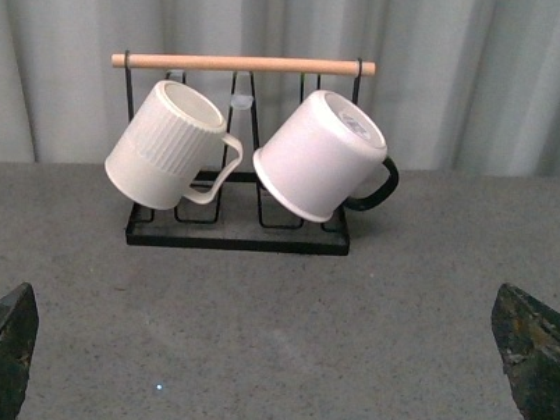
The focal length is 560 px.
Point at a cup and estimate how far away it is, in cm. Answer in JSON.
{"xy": [174, 132], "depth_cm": 47.9}
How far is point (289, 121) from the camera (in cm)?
50.3
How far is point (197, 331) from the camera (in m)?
0.47
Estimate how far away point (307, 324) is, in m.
0.47
